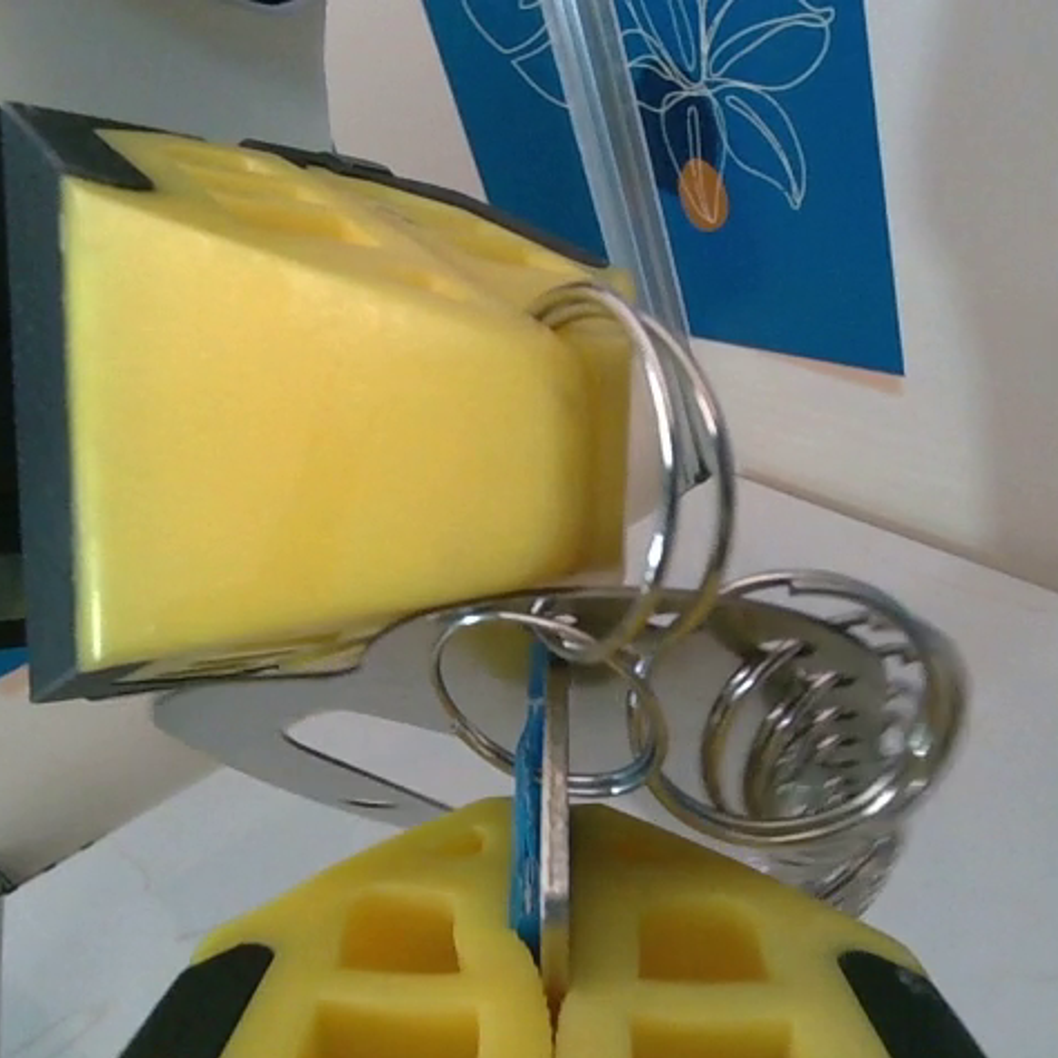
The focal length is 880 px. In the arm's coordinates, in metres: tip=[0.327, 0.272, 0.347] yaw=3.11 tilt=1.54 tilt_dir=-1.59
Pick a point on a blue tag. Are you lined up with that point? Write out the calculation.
Blue tag: pixel (525, 909)
Going straight down, the gripper lands at: (555, 849)
Gap right in the picture ~ 0.003 m
Gap up in the picture ~ -0.021 m
Picture right, in the arm's axes = (cos(yaw), sin(yaw)) = (cos(3.11), sin(3.11)) = (-1.000, 0.032)
Picture up, in the arm's axes = (-sin(yaw), cos(yaw)) = (-0.032, -1.000)
Move = gap right * picture right + gap up * picture up = 0.003 * (-1.000, 0.032) + (-0.021) * (-0.032, -1.000) = (-0.002, 0.021) m
New position = tip + move = (0.327, 0.272) + (-0.002, 0.021) = (0.325, 0.293) m
Distance to move = sqrt((-0.002)**2 + 0.021**2) = 0.021 m
Lined up (within 0.02 m)? 0.021 >= 0.02, so no
